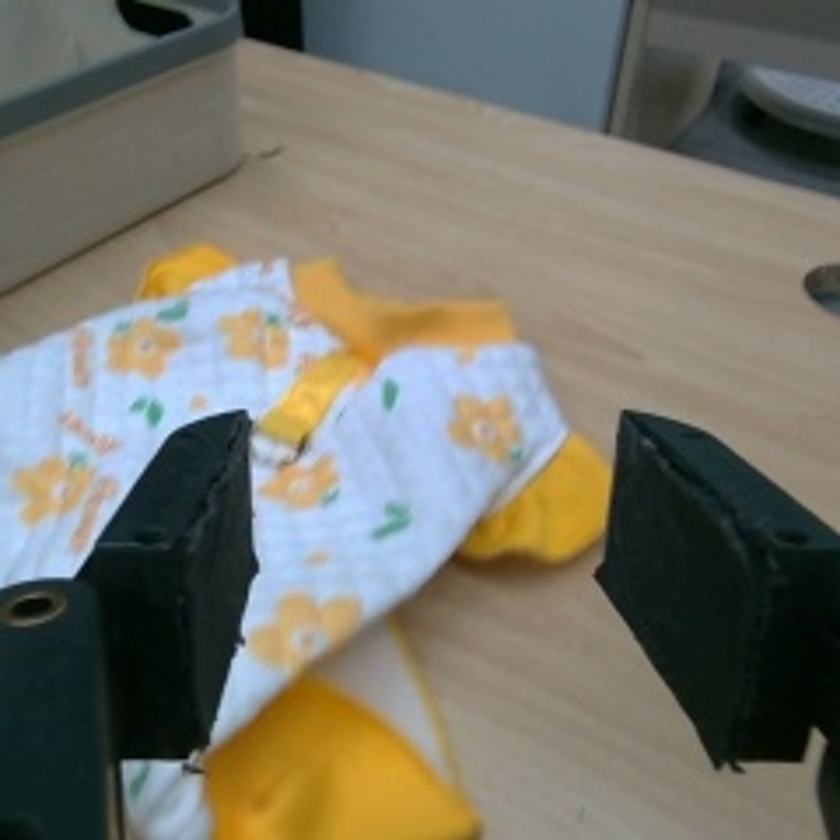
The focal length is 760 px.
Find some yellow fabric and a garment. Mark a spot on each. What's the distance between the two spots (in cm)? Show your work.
Yellow fabric: pixel (544, 526), depth ~ 25.0 cm
Garment: pixel (411, 432), depth ~ 26.1 cm
Difference in the image plane ~ 5.3 cm
Depth difference = 26.1 - 25.0 = 1.1 cm
Straight-line distance = sqrt(difference in the image plane**2 + depth difference**2) = sqrt(5.3**2 + 1.1**2) = 5.4 cm
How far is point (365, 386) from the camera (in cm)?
27.9
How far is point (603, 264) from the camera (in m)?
0.375
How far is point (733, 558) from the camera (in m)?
0.072
